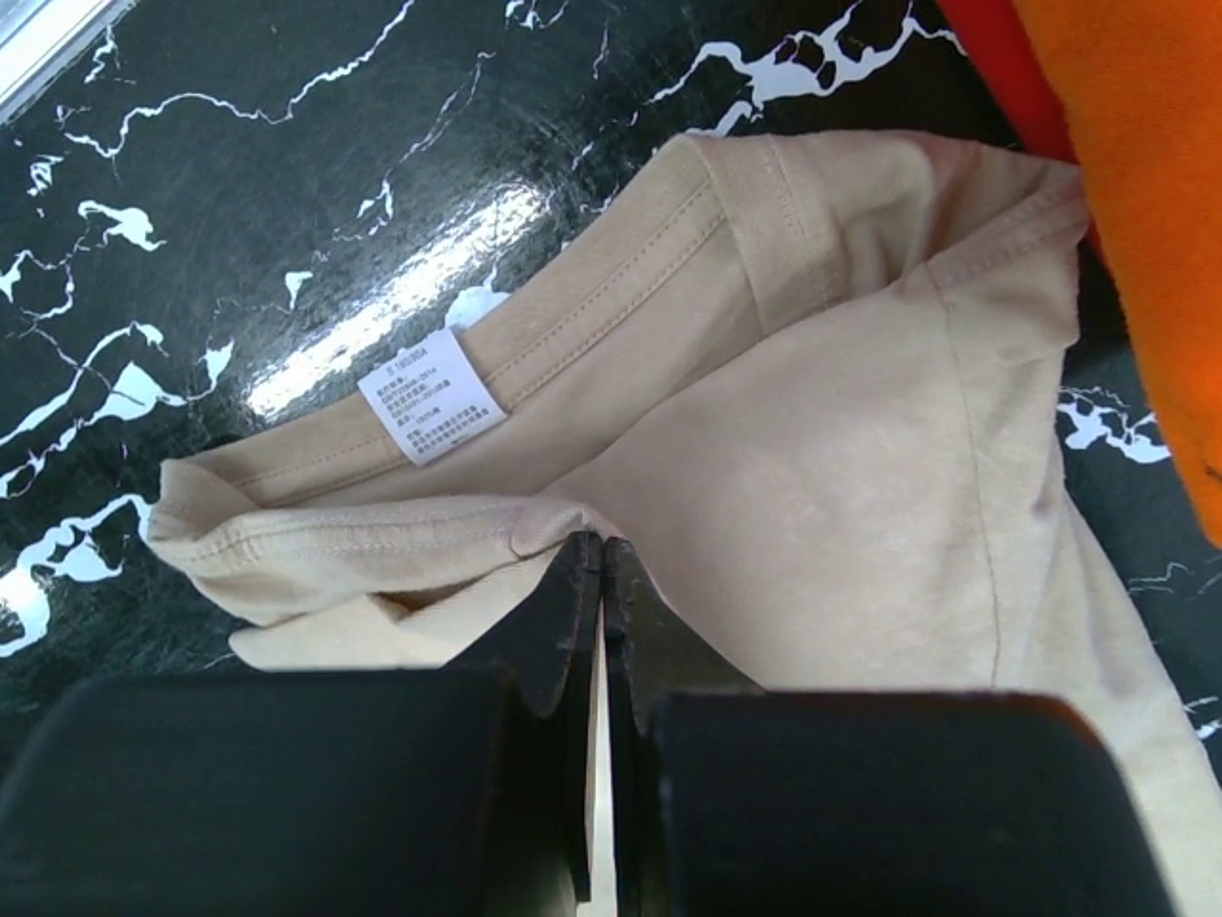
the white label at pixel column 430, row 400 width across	0.030 m
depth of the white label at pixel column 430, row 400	0.205 m
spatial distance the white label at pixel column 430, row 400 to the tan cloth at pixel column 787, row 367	0.097 m
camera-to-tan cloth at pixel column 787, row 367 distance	0.195 m
